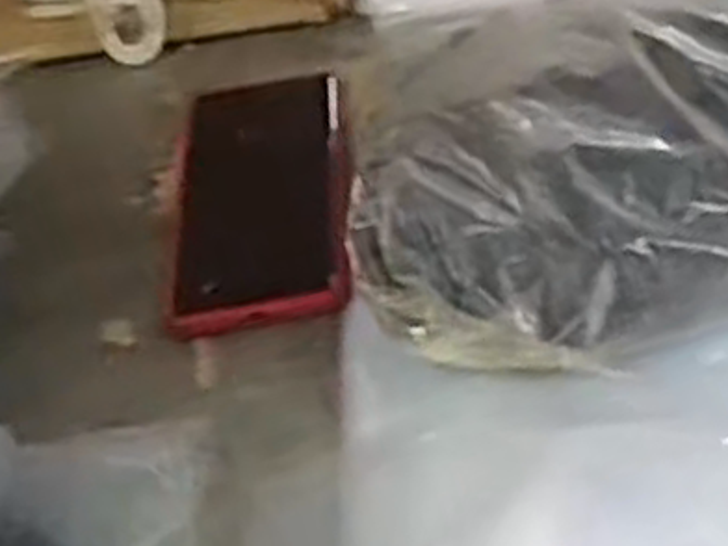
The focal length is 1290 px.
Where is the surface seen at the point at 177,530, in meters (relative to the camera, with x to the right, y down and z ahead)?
(-0.066, 0.095, 0.500)

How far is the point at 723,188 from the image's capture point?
503mm

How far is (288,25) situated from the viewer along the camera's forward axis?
75.7 cm

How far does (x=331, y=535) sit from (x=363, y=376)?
0.265 feet

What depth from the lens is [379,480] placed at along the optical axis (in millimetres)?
480

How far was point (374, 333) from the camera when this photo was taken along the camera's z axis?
21.48 inches

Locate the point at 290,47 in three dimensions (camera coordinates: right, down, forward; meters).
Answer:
(-0.036, -0.122, 0.746)

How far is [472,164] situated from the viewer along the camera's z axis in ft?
1.747

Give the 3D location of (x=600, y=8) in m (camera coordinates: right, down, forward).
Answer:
(0.105, -0.118, 0.579)

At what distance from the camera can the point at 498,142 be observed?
1.757ft

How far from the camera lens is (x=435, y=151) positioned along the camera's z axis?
21.65 inches

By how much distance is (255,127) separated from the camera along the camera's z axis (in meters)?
0.700

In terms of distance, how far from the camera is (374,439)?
0.499m
